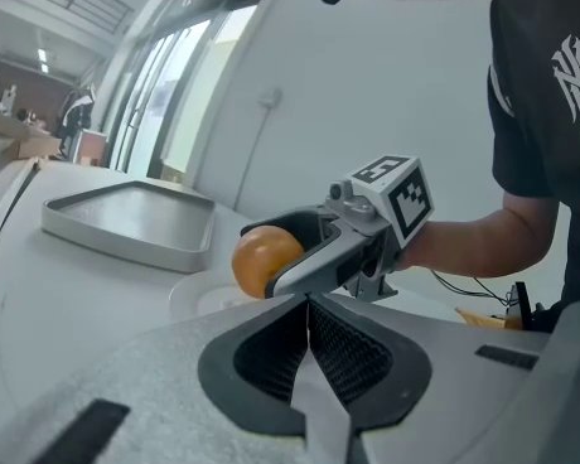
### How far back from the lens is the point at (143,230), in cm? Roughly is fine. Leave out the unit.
29

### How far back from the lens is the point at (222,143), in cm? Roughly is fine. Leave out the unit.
83

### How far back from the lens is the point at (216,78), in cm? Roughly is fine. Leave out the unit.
121

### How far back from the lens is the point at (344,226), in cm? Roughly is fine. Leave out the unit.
17

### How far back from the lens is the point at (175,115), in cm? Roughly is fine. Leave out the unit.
139

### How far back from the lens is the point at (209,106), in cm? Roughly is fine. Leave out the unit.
82

